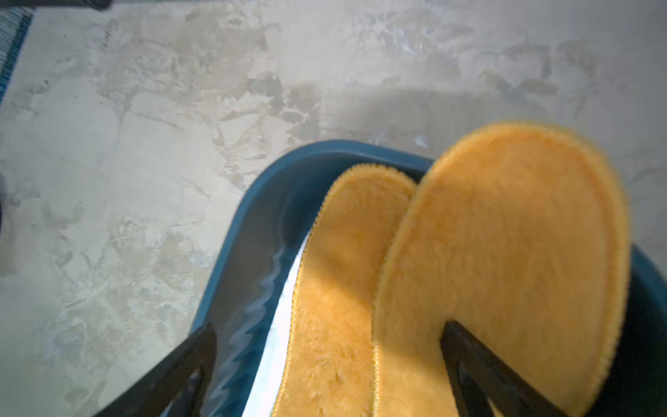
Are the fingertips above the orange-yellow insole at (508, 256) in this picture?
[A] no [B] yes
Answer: [A]
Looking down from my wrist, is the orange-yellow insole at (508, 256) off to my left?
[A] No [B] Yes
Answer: [A]
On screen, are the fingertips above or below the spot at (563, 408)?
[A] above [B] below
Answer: [A]
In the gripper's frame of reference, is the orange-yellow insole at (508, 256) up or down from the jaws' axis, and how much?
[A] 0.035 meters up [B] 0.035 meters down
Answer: [A]
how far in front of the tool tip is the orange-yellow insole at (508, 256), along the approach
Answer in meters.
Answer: 0.006 meters
